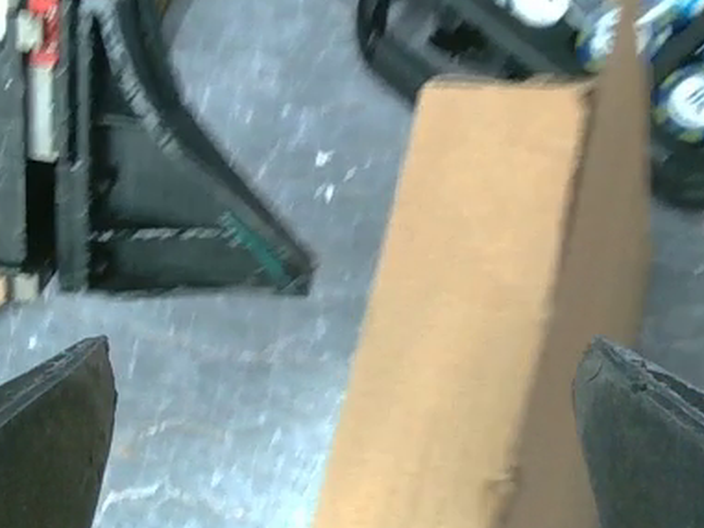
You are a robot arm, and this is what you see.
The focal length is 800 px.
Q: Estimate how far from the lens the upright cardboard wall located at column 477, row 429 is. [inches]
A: 9.4
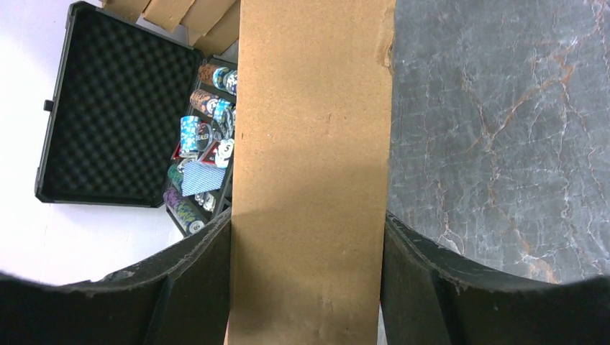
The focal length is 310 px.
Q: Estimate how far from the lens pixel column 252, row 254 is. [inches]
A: 4.8
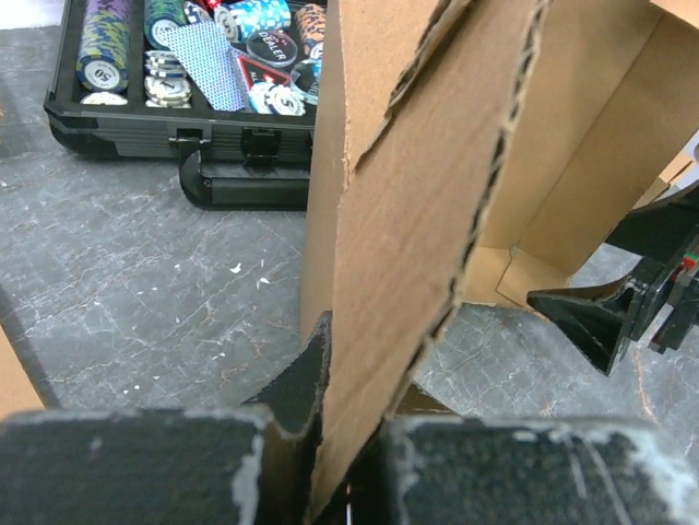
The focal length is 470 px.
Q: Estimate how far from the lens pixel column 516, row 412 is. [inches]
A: 15.1
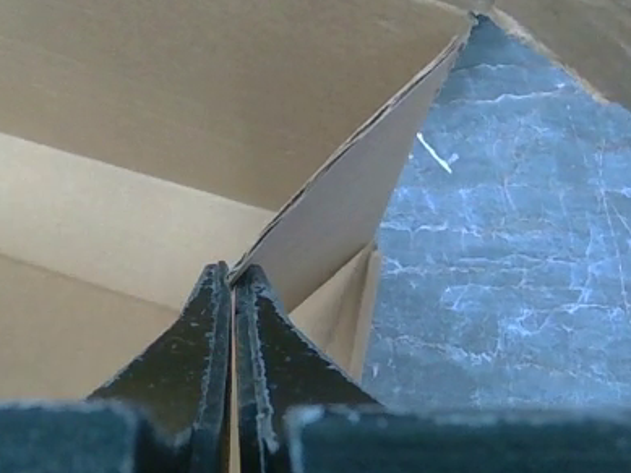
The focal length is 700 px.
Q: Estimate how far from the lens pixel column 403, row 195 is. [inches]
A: 13.8
